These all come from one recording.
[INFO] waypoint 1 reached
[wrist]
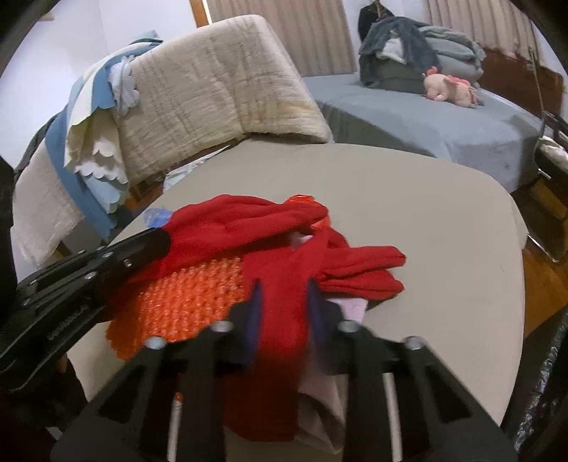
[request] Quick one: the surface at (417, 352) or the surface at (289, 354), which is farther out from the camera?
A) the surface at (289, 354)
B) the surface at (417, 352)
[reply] A
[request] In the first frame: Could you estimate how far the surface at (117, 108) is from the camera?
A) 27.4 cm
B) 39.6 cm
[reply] A
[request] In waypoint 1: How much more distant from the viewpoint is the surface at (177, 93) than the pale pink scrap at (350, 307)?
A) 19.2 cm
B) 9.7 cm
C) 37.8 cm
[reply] A
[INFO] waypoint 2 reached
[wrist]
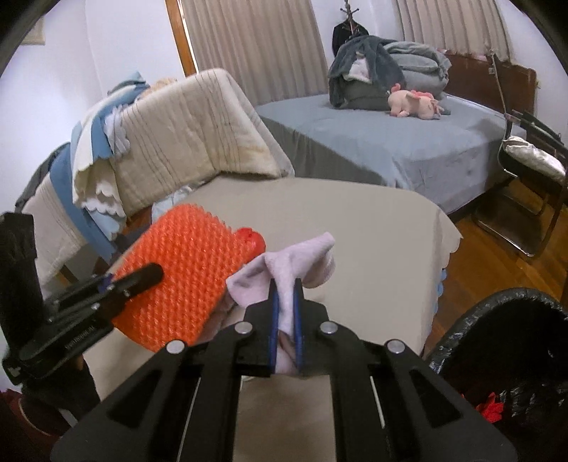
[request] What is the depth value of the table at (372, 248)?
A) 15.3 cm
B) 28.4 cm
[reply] B
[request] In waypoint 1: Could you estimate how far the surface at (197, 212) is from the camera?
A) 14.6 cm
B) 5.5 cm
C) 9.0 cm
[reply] A
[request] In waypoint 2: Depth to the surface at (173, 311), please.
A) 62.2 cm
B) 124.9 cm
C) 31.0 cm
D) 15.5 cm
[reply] D
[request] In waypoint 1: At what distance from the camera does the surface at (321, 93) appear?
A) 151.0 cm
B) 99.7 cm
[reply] B
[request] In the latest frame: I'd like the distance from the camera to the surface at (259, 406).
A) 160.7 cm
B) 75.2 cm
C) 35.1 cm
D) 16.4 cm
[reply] D
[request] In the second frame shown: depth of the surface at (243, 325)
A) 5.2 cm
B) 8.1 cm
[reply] B
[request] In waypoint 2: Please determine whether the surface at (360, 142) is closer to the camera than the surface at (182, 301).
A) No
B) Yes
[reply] A
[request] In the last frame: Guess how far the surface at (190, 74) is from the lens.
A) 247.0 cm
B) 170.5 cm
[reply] B
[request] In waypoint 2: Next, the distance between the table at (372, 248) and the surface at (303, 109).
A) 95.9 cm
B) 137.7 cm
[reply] B
